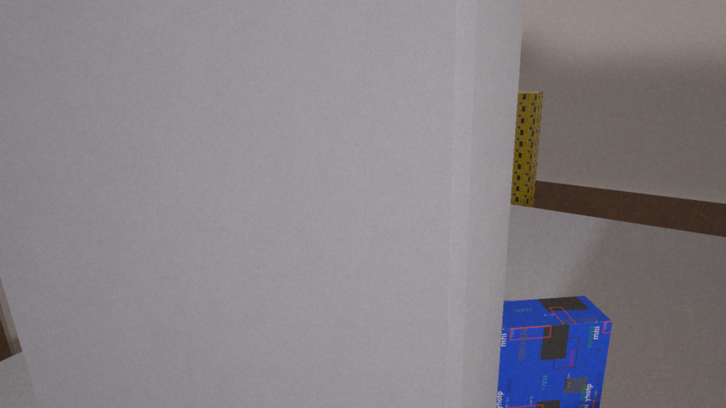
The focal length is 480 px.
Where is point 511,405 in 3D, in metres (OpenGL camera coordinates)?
(0.183, -0.249, -0.590)

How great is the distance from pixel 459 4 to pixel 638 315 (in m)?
0.924

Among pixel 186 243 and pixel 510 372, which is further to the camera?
pixel 510 372

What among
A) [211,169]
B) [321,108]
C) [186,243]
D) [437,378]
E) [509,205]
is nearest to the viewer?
[321,108]

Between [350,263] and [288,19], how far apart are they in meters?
0.142

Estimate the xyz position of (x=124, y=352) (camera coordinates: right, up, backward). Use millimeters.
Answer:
(-203, -126, -407)

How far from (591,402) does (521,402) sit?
0.090 m

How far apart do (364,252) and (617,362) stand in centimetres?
71.6

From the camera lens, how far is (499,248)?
40.1 cm

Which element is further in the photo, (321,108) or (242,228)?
(242,228)

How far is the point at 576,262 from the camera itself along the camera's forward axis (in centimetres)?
116.9

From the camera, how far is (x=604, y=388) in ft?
2.451

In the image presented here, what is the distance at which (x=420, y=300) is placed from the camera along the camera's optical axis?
27.6 cm

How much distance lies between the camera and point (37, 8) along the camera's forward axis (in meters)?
0.326

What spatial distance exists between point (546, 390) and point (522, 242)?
29.48 inches

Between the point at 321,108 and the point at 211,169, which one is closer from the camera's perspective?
the point at 321,108

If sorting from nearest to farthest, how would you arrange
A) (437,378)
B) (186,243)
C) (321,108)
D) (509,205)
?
(321,108) < (437,378) < (186,243) < (509,205)

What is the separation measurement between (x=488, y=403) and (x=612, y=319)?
0.616 metres

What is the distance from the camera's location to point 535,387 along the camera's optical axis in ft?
1.916

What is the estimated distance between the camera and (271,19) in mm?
260

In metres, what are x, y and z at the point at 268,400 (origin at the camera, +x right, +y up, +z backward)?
(-0.070, -0.145, -0.353)

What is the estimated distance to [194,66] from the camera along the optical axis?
289mm

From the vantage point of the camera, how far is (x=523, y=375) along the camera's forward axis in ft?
1.892
